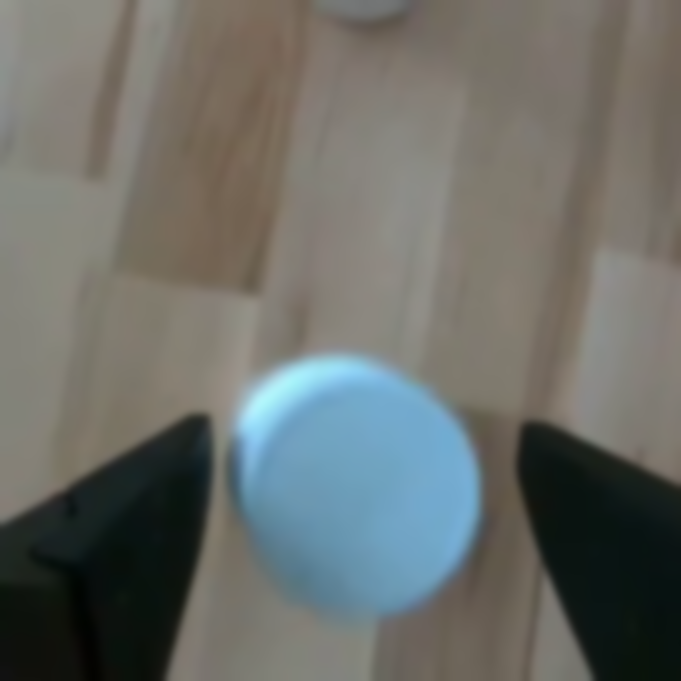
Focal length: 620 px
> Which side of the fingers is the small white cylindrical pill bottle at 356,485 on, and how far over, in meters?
left by 0.005
